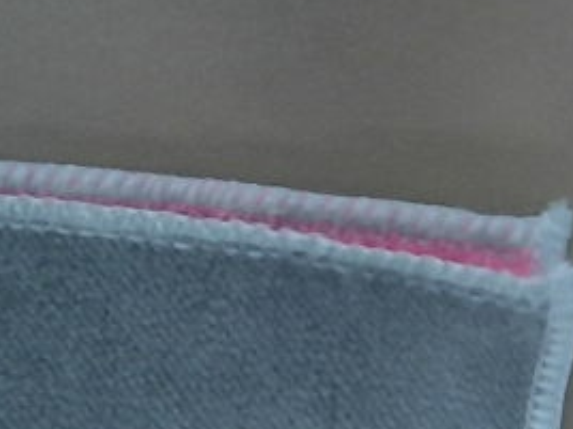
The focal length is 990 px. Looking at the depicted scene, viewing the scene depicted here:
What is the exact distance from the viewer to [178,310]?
0.558 ft

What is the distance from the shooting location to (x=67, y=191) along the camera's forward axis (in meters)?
0.173

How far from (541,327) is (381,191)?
37 millimetres

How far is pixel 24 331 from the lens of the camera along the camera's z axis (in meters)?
0.173

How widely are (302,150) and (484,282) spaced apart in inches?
1.55

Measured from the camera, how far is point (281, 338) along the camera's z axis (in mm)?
169

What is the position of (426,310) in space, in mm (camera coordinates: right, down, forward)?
(24, 16, 168)

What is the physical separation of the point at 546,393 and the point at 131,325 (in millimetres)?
74

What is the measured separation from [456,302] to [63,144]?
7.4 centimetres

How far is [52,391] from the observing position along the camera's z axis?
0.174 metres

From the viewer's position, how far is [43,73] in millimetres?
175

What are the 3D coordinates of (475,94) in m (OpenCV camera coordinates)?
(0.033, -0.021, 0.172)

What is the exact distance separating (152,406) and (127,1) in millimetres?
70

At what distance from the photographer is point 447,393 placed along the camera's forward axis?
0.170 m

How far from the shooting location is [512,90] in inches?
6.76

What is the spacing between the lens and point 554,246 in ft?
0.558

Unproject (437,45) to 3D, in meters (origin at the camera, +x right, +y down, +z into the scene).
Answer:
(0.026, -0.029, 0.171)
